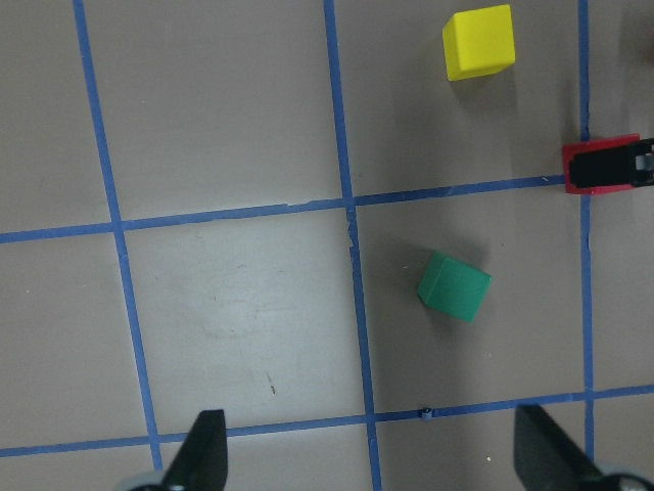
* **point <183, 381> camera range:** 0.512 m
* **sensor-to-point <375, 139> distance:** 0.472 m
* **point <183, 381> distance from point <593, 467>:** 0.466 m
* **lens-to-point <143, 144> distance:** 0.472 m
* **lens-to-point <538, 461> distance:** 0.128 m
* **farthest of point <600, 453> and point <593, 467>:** point <600, 453>
